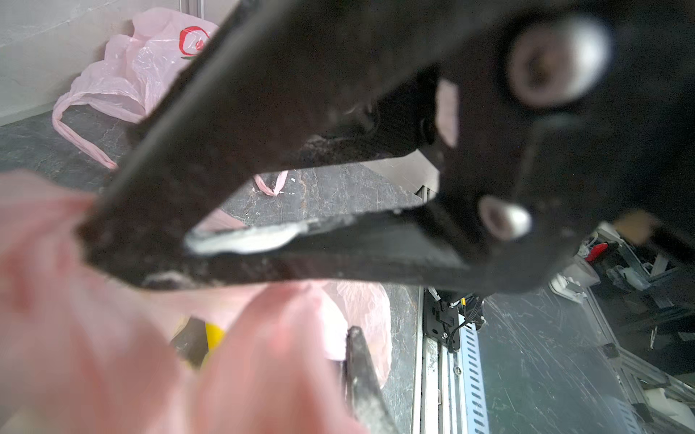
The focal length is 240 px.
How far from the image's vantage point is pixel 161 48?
0.446 metres

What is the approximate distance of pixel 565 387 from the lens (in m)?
0.480

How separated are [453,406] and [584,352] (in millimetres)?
438

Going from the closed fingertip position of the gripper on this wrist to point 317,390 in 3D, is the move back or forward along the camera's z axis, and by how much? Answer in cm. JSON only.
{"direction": "back", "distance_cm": 3.2}

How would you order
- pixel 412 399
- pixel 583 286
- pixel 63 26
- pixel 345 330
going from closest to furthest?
pixel 345 330
pixel 412 399
pixel 63 26
pixel 583 286

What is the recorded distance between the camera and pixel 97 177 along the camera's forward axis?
36.0 centimetres

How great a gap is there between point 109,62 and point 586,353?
3.705 ft

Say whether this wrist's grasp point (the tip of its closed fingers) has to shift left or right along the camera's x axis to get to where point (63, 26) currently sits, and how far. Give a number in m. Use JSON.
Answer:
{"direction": "left", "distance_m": 0.465}

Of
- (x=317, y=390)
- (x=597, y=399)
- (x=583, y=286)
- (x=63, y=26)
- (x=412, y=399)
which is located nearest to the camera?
(x=317, y=390)

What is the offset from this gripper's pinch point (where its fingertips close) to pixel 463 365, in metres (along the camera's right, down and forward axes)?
(0.203, 0.206, 0.326)

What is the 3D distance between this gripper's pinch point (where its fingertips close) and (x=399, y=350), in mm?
352

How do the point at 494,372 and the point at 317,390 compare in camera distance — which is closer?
the point at 317,390

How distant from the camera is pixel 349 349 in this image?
80mm

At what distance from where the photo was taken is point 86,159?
368 millimetres

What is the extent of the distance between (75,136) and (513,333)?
32.37 inches

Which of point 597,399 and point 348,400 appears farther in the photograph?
point 597,399

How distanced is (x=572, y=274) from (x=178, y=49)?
44.27 inches

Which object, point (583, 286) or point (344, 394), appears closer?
point (344, 394)

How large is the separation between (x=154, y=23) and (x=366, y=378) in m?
0.657

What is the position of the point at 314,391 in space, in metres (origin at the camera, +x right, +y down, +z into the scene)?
(-0.008, 0.045, 0.063)

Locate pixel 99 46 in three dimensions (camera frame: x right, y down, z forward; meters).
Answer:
(-0.466, -0.282, 0.455)

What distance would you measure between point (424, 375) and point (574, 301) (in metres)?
0.591

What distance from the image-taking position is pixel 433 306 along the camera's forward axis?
46.1cm

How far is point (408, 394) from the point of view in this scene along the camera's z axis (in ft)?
1.172

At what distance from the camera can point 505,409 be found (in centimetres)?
40.1

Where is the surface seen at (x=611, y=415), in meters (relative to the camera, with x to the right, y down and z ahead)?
(0.523, 0.387, 0.480)

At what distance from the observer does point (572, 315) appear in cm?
63.4
